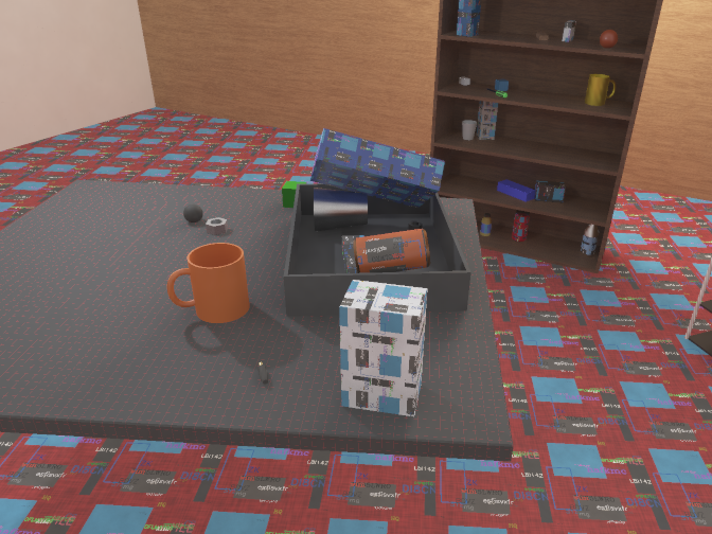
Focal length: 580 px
Input: Which is nearer in depth, the nut seen at column 216, row 226 or the can seen at column 392, row 252?
Output: the can
Input: How far back from the lens is the surface at column 276, row 340? No need to be exact.
Output: around 894 mm
Input: Distance from camera to the cup seen at column 339, row 209: does it exceed 800 mm?
Output: yep
Input: Okay, the surface at column 559, row 300 versus the mug seen at column 215, row 284: which one's closer to the camera?
Output: the mug seen at column 215, row 284
Input: I'm trying to figure out if the surface at column 129, row 221 or the surface at column 38, row 266 is closer to the camera. Which?
Output: the surface at column 38, row 266
Input: Depth reading at the surface at column 264, row 198? No need to be exact.
Output: around 1382 mm
Input: What depth does the camera see the surface at column 405, row 217 at? No need to be exact.
Output: around 1282 mm
